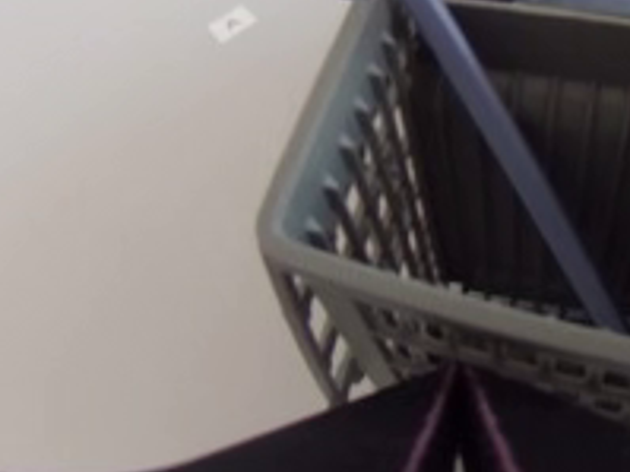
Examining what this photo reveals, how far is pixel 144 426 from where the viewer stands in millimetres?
214

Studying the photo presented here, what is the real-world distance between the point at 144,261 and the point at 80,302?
0.028 metres

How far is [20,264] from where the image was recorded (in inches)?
10.17

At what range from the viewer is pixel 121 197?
0.262m

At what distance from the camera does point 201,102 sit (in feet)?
0.907

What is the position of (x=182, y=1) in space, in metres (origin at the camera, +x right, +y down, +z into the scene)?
(-0.063, -0.105, 0.313)

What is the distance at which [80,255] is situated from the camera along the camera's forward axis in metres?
0.253

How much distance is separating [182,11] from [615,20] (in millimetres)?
224

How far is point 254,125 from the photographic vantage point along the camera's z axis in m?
0.263

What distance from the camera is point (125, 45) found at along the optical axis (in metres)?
0.306

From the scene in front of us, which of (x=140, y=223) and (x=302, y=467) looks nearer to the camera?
(x=302, y=467)

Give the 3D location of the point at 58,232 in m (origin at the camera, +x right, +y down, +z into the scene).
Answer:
(-0.098, 0.000, 0.261)

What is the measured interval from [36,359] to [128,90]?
0.118m

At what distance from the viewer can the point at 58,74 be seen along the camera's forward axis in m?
0.308

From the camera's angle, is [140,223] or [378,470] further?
[140,223]

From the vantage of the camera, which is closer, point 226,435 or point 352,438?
point 352,438

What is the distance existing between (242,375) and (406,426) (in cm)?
14.5
